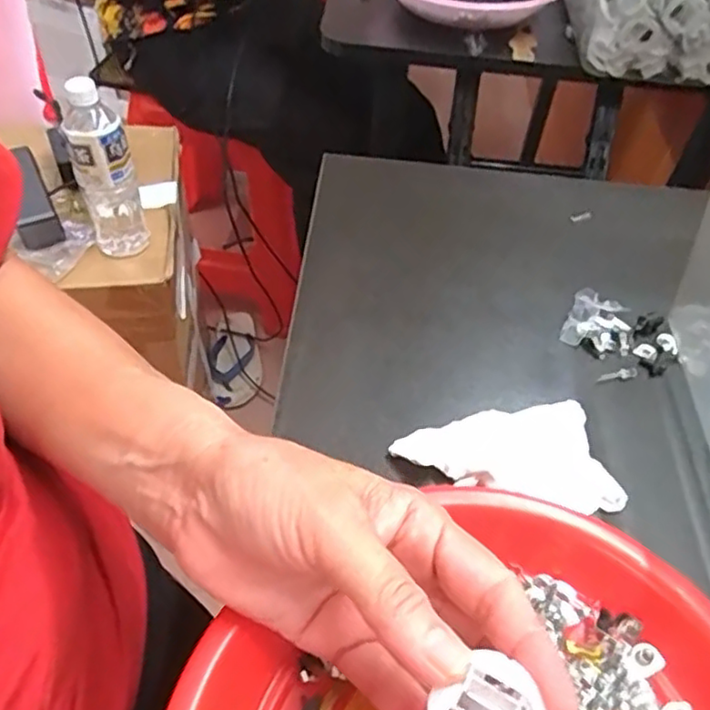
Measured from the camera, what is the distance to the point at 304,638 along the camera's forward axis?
23.8 cm

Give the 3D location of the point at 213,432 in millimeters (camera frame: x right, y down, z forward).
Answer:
(-53, 29, 245)

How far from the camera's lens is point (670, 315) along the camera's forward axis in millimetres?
403

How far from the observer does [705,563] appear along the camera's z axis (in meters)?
0.315

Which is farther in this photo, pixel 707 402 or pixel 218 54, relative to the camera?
pixel 218 54

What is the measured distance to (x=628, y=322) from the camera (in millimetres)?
403

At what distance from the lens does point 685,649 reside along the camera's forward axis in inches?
10.66

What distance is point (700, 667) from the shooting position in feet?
0.873

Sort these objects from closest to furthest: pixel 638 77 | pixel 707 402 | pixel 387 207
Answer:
1. pixel 707 402
2. pixel 387 207
3. pixel 638 77

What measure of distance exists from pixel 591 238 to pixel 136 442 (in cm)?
34.4

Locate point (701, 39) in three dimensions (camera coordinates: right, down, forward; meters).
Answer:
(0.298, -0.272, 0.569)

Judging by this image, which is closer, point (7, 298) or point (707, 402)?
point (7, 298)

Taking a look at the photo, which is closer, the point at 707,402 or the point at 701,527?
the point at 701,527

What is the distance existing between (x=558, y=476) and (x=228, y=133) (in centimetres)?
78.9

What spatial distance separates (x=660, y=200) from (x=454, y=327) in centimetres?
20.5

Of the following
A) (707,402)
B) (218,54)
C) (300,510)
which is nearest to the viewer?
(300,510)

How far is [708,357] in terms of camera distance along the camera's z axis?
38.8cm

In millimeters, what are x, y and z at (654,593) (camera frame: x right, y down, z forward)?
(128, 102, 283)

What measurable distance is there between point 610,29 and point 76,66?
3.724 feet

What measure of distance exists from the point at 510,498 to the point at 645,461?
0.094 m

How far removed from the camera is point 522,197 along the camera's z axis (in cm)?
50.2

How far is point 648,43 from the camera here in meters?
0.571

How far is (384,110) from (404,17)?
0.297 ft
